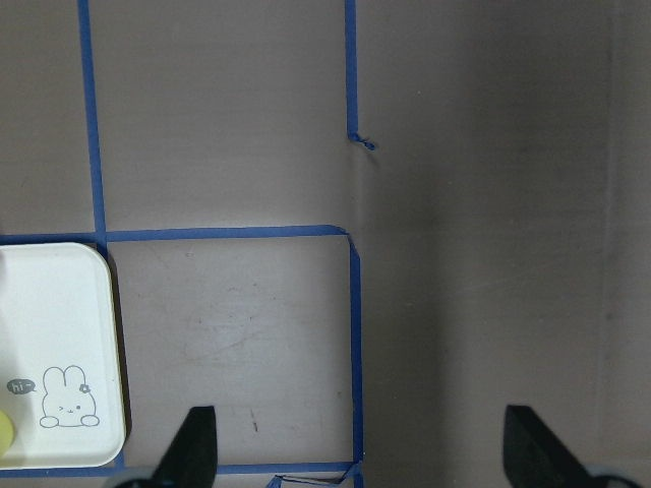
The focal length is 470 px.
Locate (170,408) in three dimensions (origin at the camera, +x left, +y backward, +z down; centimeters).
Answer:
(15.8, -46.5, 16.3)

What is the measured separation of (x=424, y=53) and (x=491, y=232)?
0.18 m

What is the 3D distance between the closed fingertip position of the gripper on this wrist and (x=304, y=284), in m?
0.29

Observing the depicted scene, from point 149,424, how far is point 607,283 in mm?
469

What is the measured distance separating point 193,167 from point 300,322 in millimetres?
178

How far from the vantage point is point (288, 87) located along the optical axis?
1.399 feet

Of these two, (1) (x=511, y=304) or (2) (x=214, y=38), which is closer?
(2) (x=214, y=38)

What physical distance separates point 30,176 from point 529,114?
46.5 centimetres

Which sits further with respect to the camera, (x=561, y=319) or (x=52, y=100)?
(x=561, y=319)

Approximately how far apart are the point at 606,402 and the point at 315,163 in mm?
373

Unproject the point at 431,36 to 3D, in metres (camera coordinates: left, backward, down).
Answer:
(-0.091, -0.422, -0.186)

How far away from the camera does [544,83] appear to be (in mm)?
428

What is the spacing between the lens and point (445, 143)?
434mm

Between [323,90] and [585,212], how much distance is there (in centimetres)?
27.0

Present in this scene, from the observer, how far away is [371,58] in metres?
0.42

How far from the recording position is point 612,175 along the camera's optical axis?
0.44 meters

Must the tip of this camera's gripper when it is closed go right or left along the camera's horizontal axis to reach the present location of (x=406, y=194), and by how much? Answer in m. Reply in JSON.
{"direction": "right", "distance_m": 0.060}

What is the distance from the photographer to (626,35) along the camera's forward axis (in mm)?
423

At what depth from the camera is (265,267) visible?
1.468ft

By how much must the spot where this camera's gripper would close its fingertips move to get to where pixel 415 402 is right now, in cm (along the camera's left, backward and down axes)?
(-7.3, -30.5, 9.9)

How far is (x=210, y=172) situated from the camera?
0.44 m

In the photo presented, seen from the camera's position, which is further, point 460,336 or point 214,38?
point 460,336

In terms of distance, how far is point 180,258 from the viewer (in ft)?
1.46

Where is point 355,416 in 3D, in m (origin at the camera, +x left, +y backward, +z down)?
(-0.025, -0.467, 0.172)

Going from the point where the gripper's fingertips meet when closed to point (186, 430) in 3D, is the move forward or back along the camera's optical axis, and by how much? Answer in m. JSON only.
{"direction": "back", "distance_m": 0.032}
